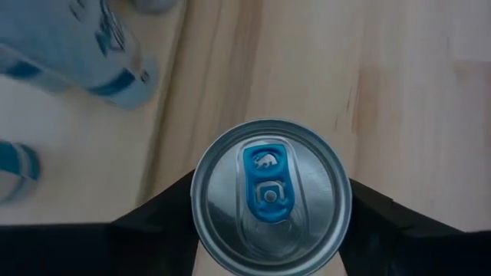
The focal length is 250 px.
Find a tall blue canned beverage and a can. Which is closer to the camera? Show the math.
Tall blue canned beverage: pixel (67, 34), depth ≈ 12.3 cm
Can: pixel (271, 188), depth ≈ 7.9 cm
Comparison: 7.9 < 12.3
Closer: can
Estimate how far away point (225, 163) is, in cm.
8.3
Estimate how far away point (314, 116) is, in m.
0.25
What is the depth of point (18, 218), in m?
0.20
